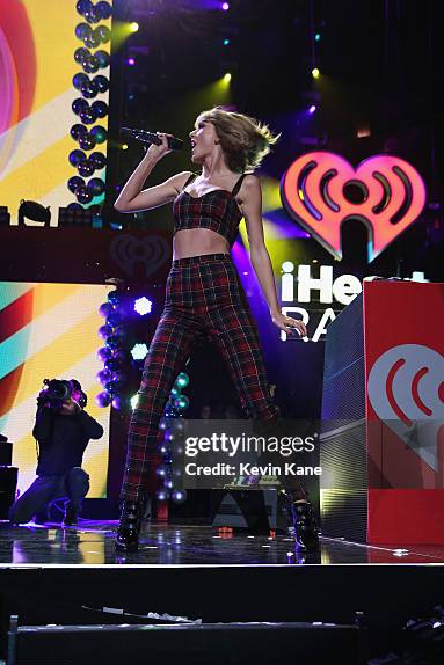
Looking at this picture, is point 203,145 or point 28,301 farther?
point 28,301

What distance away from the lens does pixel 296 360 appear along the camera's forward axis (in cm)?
965

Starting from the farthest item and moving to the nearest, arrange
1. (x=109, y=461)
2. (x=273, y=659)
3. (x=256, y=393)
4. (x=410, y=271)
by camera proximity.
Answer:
1. (x=410, y=271)
2. (x=109, y=461)
3. (x=256, y=393)
4. (x=273, y=659)

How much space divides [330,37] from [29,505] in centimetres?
777

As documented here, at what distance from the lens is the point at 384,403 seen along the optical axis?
11.5 feet

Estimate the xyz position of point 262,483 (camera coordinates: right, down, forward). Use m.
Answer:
(0.31, 1.14, 5.96)

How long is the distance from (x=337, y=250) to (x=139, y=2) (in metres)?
4.07

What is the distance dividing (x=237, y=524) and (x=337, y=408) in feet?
7.56

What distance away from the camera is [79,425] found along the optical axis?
621 centimetres

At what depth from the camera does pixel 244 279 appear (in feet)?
31.7

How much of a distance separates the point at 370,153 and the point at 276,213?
153 centimetres

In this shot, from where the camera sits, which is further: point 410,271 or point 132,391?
point 410,271

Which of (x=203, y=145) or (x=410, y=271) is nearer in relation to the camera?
(x=203, y=145)

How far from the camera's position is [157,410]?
8.50ft

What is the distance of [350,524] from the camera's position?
372 cm

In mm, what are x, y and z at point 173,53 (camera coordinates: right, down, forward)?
(-644, -3690, 10465)

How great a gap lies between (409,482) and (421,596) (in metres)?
1.61

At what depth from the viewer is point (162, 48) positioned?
10380 millimetres

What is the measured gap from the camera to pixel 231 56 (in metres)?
10.5

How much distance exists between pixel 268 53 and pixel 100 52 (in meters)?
2.49

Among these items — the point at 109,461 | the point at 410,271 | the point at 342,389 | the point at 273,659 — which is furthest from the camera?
the point at 410,271

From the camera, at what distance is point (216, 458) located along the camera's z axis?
3215mm

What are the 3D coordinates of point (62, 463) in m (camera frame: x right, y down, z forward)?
(-1.22, 1.00, 6.00)
